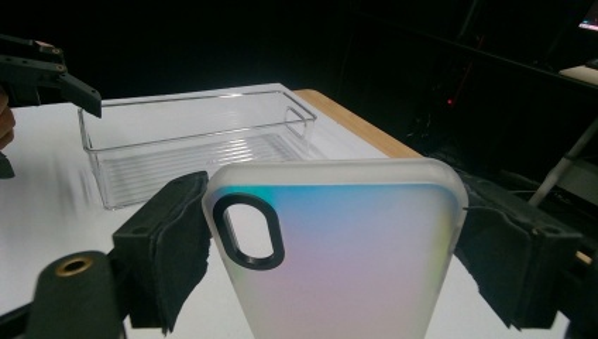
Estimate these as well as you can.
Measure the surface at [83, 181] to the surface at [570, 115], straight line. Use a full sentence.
A string stretched from the surface at [83, 181] to the surface at [570, 115] would measure 164.0 centimetres.

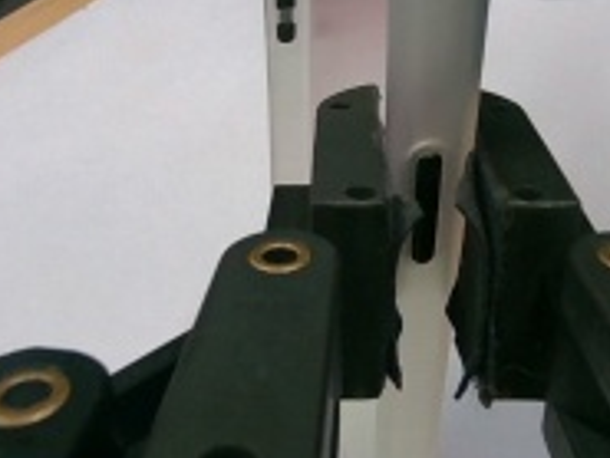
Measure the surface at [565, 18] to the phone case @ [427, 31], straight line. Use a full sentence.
A string stretched from the surface at [565, 18] to the phone case @ [427, 31] would measure 32.6 centimetres.

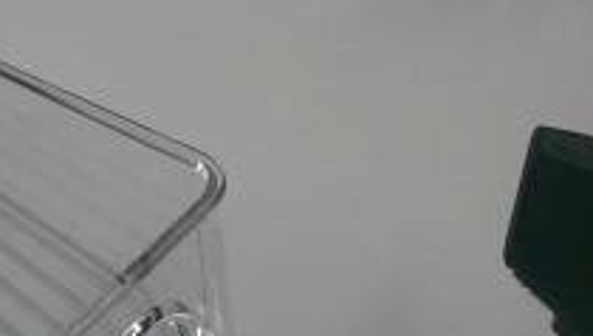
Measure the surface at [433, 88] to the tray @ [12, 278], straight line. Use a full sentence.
A string stretched from the surface at [433, 88] to the tray @ [12, 278] would measure 17.8 centimetres.

